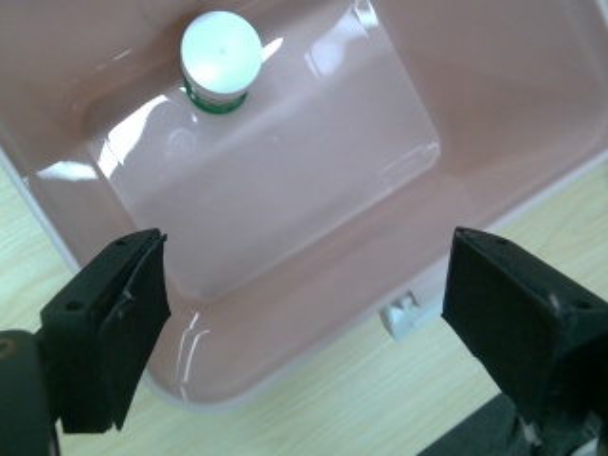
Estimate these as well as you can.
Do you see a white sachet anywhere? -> Nope.
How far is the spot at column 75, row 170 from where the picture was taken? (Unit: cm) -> Around 19.2 cm.
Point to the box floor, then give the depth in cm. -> column 272, row 190, 26.4 cm
